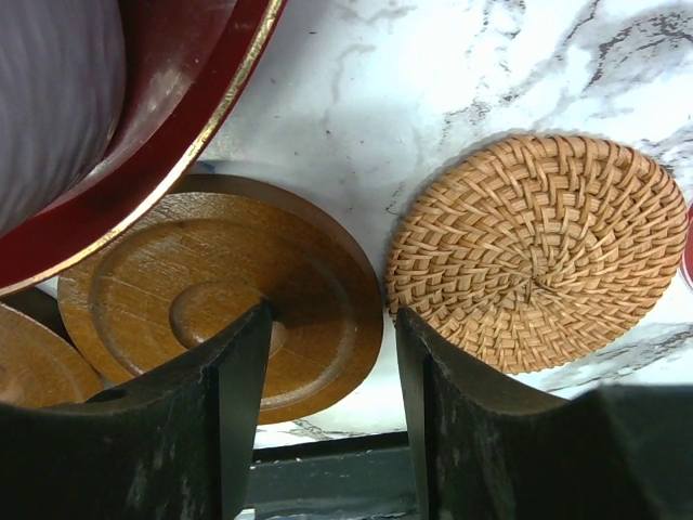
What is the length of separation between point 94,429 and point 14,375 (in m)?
0.157

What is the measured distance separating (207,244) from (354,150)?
53 millimetres

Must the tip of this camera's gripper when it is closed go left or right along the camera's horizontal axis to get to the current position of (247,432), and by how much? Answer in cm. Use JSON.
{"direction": "left", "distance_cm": 2.2}

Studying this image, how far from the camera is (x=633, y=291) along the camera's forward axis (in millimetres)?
147

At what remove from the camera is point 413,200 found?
132mm

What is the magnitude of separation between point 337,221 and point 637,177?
90 millimetres

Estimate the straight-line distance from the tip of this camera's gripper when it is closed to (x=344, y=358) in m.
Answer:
0.019

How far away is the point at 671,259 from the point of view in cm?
14.0

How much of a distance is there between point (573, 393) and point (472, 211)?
4.59 inches

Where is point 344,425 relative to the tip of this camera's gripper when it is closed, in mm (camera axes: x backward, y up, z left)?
(-52, -57, -3)

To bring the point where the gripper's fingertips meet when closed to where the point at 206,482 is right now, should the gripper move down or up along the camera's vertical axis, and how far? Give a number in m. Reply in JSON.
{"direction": "down", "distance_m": 0.024}

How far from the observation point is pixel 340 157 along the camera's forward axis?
123 mm

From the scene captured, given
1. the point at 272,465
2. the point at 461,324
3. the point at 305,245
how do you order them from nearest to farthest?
the point at 305,245
the point at 461,324
the point at 272,465

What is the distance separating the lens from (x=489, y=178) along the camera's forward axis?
0.124m

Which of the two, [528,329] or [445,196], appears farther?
[528,329]

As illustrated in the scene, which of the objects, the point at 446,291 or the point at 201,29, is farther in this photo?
the point at 446,291

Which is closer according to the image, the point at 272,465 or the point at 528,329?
the point at 528,329

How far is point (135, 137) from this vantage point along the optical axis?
11.3 cm

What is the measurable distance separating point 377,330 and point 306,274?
0.034 meters

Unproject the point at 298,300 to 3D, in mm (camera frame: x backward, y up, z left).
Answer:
(-144, -13, 17)

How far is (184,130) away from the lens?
9.8 cm

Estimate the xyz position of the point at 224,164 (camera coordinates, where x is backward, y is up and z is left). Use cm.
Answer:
(-12.3, 2.9, 3.6)

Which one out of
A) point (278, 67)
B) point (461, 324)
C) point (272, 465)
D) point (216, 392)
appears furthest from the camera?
point (272, 465)

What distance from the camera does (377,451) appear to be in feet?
0.693

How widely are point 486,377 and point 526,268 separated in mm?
66

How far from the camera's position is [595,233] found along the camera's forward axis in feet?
0.439

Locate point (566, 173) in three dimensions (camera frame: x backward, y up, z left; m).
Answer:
(-0.124, 0.026, -0.064)
